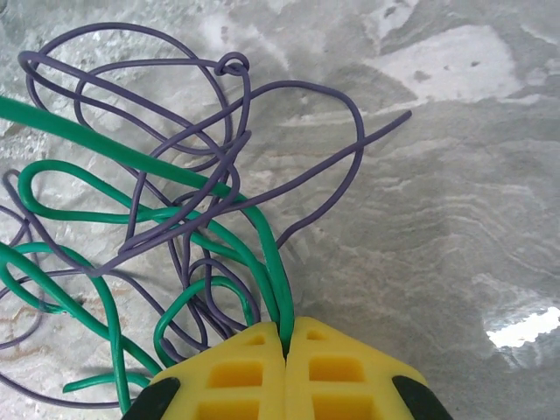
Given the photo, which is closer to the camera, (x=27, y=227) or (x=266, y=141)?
(x=266, y=141)

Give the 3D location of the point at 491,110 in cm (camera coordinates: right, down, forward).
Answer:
(5.4, -2.6, 8.7)

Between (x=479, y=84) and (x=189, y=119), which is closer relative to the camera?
(x=479, y=84)

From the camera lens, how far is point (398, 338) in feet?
0.312

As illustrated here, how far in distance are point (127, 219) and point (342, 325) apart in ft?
0.257

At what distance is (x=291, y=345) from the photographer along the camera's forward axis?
3.01 inches

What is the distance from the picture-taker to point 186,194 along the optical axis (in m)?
0.113

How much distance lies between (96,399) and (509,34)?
176 mm

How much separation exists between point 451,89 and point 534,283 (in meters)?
0.054

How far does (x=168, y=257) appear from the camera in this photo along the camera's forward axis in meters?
0.116

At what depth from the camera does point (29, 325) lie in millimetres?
135

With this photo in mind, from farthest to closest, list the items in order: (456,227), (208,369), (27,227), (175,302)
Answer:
(27,227), (175,302), (456,227), (208,369)

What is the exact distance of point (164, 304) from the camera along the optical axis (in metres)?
0.117

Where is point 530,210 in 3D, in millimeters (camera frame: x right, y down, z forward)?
(63, 0, 85)

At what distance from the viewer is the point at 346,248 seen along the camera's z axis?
9.9cm

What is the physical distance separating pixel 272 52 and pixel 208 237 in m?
0.060

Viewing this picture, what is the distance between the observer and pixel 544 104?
0.083 metres
